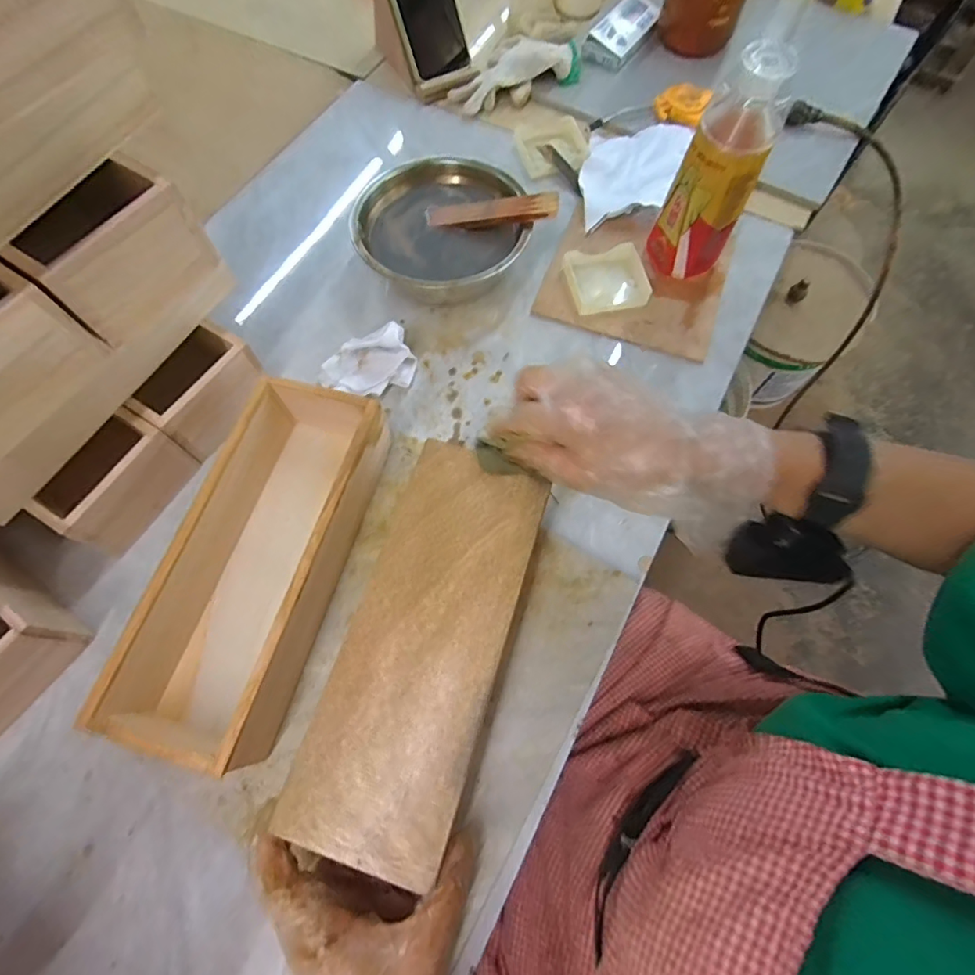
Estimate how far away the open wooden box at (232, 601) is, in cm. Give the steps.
Edge pixels: (341, 392), (159, 758)
Physical size ≈ 31.3 cm
Size in pixels = sqrt((341 - 159)^2 + (758 - 392)^2) = 409 px
Focal length ≈ 500 px
Distance from the camera = focal length * physical size / size in pixels = 500 * 31.3 / 409 = 38.3 cm
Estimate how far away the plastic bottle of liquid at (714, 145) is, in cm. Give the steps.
Edge pixels: (777, 42), (671, 279)
Physical size ≈ 23.7 cm
Size in pixels = sqrt((777 - 671)^2 + (279 - 42)^2) = 260 px
Distance from the camera = focal length * physical size / size in pixels = 500 * 23.7 / 260 = 45.6 cm
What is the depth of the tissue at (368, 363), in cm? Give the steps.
Edge pixels: (324, 386), (408, 347)
Physical size ≈ 8.7 cm
Size in pixels = sqrt((408 - 324)^2 + (386 - 347)^2) = 93 px
Distance from the camera = focal length * physical size / size in pixels = 500 * 8.7 / 93 = 46.8 cm
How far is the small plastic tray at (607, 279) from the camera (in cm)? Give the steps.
Edge pixels: (567, 286), (645, 271)
Physical size ≈ 8.2 cm
Size in pixels = sqrt((645 - 567)^2 + (286 - 271)^2) = 79 px
Distance from the camera = focal length * physical size / size in pixels = 500 * 8.2 / 79 = 51.9 cm
